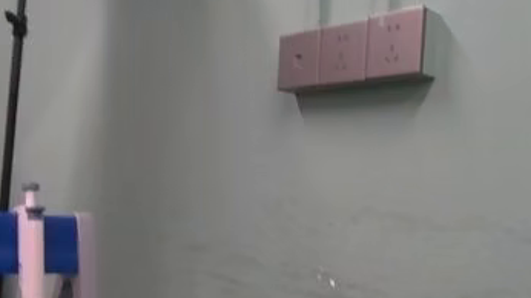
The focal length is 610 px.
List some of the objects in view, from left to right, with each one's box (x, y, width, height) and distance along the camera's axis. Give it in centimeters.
wall power socket: [278, 29, 44, 63]; 92.8 cm
wall power socket: [318, 20, 50, 66]; 86.6 cm
wall power socket: [365, 6, 62, 72]; 79.9 cm

